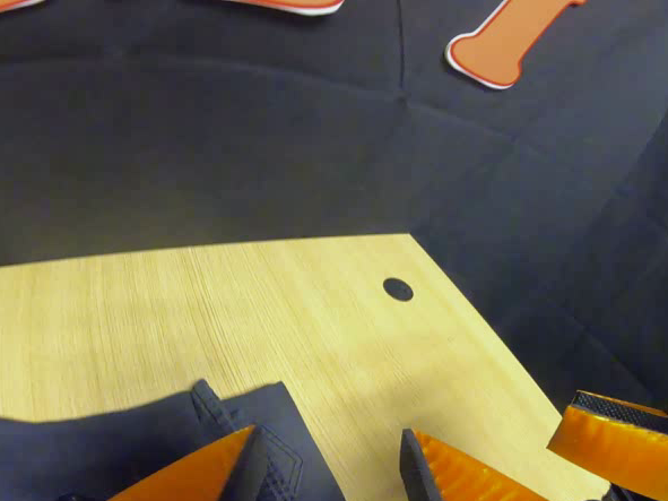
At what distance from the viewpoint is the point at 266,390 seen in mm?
380

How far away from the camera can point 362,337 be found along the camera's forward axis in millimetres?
514

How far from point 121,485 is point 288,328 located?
31.5 centimetres

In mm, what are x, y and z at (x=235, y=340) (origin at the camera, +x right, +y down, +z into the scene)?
(-124, 127, 428)

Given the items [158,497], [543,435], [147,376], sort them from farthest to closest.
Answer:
1. [543,435]
2. [147,376]
3. [158,497]

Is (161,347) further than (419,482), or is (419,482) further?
(161,347)

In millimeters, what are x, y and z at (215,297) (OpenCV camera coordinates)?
(-161, 71, 467)

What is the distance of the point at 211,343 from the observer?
409 mm

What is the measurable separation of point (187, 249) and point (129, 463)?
0.35 meters

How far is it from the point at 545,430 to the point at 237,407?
1.679 ft

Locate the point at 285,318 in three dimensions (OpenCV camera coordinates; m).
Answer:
(-0.068, 0.107, 0.493)

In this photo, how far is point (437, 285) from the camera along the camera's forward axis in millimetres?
696

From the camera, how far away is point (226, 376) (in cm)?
38.1

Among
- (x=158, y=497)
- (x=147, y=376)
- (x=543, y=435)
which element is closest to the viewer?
(x=158, y=497)

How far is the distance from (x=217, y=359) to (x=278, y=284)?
0.577 feet

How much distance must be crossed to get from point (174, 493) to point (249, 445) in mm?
49

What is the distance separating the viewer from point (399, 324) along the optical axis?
1.858ft

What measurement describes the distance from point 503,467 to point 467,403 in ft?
0.43

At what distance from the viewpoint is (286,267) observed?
22.56 inches

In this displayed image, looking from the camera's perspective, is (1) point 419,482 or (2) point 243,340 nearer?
(1) point 419,482

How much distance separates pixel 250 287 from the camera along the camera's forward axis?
0.51 m

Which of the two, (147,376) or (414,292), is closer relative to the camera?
(147,376)

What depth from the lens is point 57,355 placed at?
303mm
